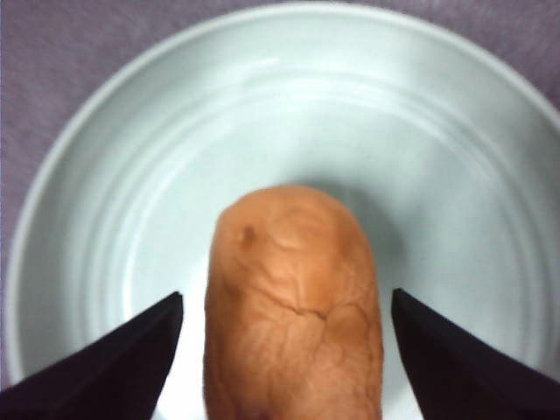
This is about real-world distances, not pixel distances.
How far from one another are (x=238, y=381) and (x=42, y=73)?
0.500 ft

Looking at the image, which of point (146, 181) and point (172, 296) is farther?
point (146, 181)

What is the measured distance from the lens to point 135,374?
0.297ft

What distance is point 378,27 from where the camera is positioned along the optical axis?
13.0 cm

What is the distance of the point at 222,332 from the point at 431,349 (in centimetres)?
5.2

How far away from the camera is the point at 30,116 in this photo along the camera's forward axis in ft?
0.549

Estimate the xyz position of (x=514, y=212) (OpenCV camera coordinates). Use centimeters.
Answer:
(7.7, 0.1, 13.4)

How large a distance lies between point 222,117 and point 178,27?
4.8 centimetres

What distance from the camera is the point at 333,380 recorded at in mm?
96

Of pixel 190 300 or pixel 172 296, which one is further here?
pixel 190 300

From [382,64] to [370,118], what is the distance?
0.060 ft

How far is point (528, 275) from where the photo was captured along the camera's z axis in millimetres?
134

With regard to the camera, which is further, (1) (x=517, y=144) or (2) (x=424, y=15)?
(2) (x=424, y=15)

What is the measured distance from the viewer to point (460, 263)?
13.8 centimetres

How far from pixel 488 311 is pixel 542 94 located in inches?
3.21

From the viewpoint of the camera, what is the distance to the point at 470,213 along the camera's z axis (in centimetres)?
13.8

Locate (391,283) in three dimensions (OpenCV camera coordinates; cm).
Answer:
(3.7, 2.6, 14.1)

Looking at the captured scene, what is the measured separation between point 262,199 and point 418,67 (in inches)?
2.76

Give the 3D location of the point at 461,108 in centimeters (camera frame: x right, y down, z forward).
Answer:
(5.8, -3.4, 13.3)

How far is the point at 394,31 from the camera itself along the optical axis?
130 millimetres

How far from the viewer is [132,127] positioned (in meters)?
0.142
